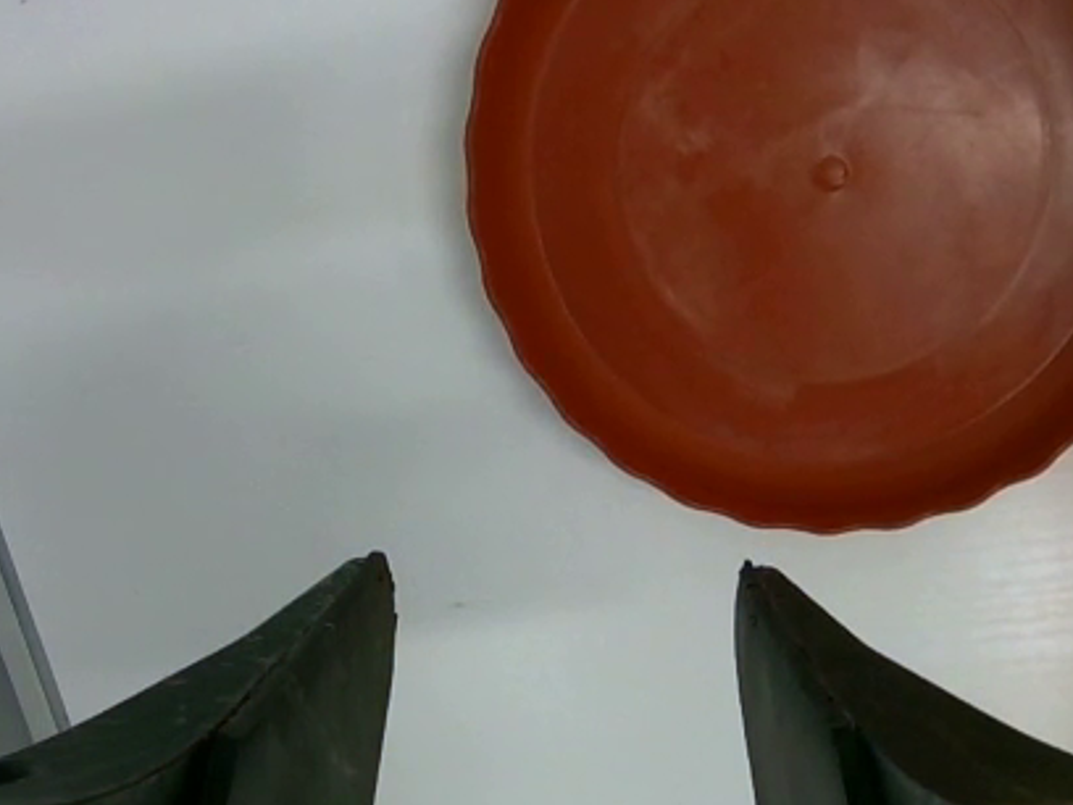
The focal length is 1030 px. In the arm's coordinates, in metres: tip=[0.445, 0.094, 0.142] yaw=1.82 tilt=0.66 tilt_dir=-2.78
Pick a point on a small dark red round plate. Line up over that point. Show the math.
Small dark red round plate: at (856, 122)
Where the gripper would land: (627, 433)
Offset right in the picture ≈ 0.055 m
Offset up in the picture ≈ 0.076 m
Picture right, in the arm's axes = (cos(yaw), sin(yaw)) = (cos(1.82), sin(1.82)) = (-0.247, 0.969)
Picture up, in the arm's axes = (-sin(yaw), cos(yaw)) = (-0.969, -0.247)
Move = offset right · picture right + offset up · picture up = 0.055 · (-0.247, 0.969) + 0.076 · (-0.969, -0.247) = (-0.087, 0.035) m
New position = tip + move = (0.445, 0.094) + (-0.087, 0.035) = (0.358, 0.129) m
Distance to move = √((-0.087)² + 0.035²) = 0.094 m
Already lined up (within 0.02 m)? 0.094 ≥ 0.02, so no
